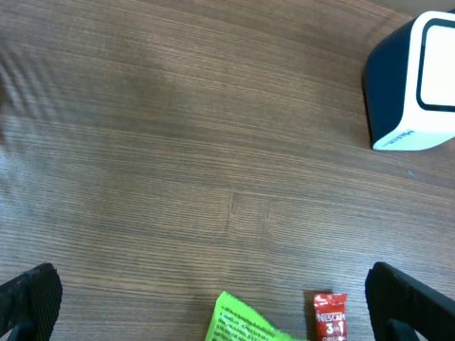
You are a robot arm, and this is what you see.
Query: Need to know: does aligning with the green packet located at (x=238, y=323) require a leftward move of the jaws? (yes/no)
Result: No.
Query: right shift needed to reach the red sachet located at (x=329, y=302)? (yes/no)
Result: Yes.
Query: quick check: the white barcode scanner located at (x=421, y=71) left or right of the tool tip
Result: I'd say right.
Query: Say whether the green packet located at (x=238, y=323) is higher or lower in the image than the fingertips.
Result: In the image, the green packet located at (x=238, y=323) appears lower than the fingertips.
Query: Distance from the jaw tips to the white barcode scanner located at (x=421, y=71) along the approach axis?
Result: The white barcode scanner located at (x=421, y=71) is 23 centimeters ahead.
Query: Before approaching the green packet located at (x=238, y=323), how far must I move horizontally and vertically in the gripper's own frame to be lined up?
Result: To center the green packet located at (x=238, y=323) on the tool axis, the gripper moves 2 centimeters to the right and 15 centimeters down.
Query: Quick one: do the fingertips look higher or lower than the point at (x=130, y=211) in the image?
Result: In the image, the fingertips appear lower than the point at (x=130, y=211).
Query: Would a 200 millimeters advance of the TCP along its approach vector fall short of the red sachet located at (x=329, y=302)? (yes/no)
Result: No.
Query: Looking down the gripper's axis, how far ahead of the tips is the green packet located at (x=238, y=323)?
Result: Close to 10 centimeters.
